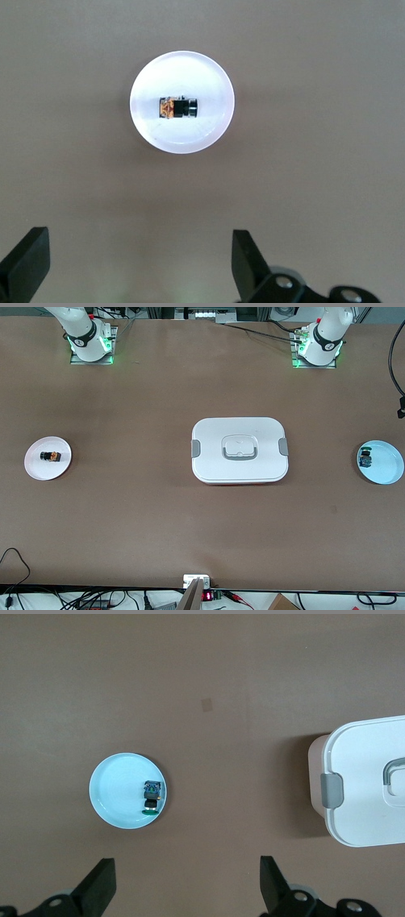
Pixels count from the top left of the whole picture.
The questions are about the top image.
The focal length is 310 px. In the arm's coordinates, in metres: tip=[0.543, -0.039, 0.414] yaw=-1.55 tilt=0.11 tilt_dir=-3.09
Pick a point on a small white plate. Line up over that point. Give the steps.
Small white plate: at (182, 136)
Where the gripper would land: (154, 106)
Gap right in the image ≈ 0.052 m
Gap up in the image ≈ -0.058 m
Image right, in the arm's axes = (cos(yaw), sin(yaw)) = (cos(-1.55), sin(-1.55)) = (0.021, -1.000)
Image up, in the arm's axes = (-sin(yaw), cos(yaw)) = (1.000, 0.021)
Move = gap right × image right + gap up × image up = 0.052 × (0.021, -1.000) + (-0.058) × (1.000, 0.021) = (-0.057, -0.053) m
Target = tip + move = (0.543, -0.039) + (-0.057, -0.053) = (0.486, -0.092) m
Distance to move = √((-0.057)² + (-0.053)²) = 0.078 m
Lined up already (within 0.02 m)? 0.078 ≥ 0.02, so no
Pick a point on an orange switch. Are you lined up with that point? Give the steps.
Orange switch: at (178, 107)
Where the gripper would land: (154, 106)
Gap right in the image ≈ 0.042 m
Gap up in the image ≈ 0.002 m
Image right, in the arm's axes = (cos(yaw), sin(yaw)) = (cos(-1.55), sin(-1.55)) = (0.021, -1.000)
Image up, in the arm's axes = (-sin(yaw), cos(yaw)) = (1.000, 0.021)
Move = gap right × image right + gap up × image up = 0.042 × (0.021, -1.000) + 0.002 × (1.000, 0.021) = (0.003, -0.042) m
Target = tip + move = (0.543, -0.039) + (0.003, -0.042) = (0.546, -0.081) m
Distance to move = √(0.003² + (-0.042)²) = 0.042 m
Lined up (within 0.02 m)? 0.042 ≥ 0.02, so no
